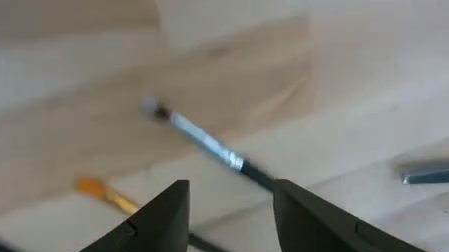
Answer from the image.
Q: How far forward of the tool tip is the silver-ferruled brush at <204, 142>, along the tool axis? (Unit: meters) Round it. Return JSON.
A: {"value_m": 0.03}
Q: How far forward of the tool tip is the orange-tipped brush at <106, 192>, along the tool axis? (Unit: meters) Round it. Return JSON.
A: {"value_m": 0.03}
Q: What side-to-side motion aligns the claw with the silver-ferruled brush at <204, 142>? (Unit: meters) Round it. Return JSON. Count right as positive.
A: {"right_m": -0.01}
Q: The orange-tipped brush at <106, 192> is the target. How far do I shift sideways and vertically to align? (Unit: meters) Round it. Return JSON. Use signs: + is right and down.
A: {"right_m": -0.05, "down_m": 0.02}
